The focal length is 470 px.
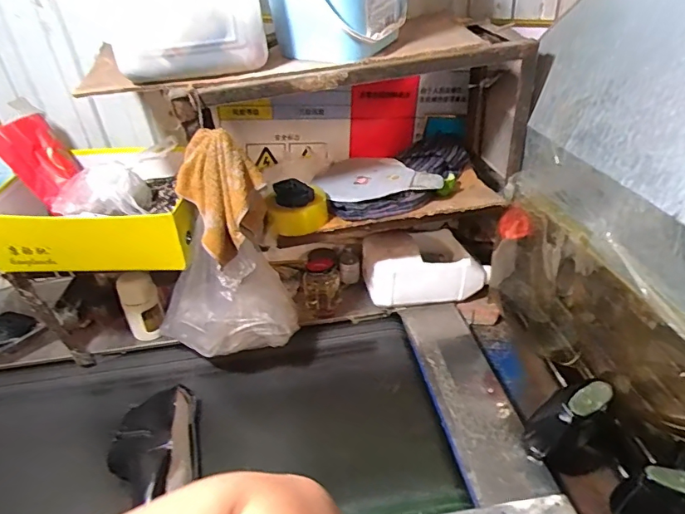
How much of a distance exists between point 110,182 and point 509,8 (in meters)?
0.884

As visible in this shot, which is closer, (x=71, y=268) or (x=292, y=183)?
(x=71, y=268)

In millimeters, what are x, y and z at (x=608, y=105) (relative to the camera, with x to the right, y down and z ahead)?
(392, -224, 687)

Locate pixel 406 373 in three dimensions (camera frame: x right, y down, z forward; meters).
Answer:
(0.130, 0.236, 0.958)

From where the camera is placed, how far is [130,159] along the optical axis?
3.027 ft

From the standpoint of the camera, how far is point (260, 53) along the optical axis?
29.77 inches

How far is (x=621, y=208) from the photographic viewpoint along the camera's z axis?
2.166 ft

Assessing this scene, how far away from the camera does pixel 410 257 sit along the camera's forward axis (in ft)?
3.424

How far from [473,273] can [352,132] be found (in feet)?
1.426

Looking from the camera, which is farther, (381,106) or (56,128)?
(381,106)

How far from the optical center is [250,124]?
104.1 cm

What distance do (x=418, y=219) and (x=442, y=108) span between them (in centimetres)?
33.1

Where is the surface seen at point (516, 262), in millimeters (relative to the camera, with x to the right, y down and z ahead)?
(369, 12, 997)

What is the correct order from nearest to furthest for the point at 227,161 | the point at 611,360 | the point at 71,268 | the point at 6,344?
the point at 227,161
the point at 71,268
the point at 611,360
the point at 6,344

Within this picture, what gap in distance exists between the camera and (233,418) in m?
0.951

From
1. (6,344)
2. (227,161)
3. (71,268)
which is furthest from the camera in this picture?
(6,344)

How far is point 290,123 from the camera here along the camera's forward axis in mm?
1063

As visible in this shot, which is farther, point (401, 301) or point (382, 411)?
point (401, 301)

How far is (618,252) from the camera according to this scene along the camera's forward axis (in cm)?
68.0

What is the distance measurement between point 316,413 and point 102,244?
0.483 metres

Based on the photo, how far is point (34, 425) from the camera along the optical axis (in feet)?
3.369

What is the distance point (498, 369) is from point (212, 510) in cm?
89.0

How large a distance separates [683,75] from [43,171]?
105.5cm
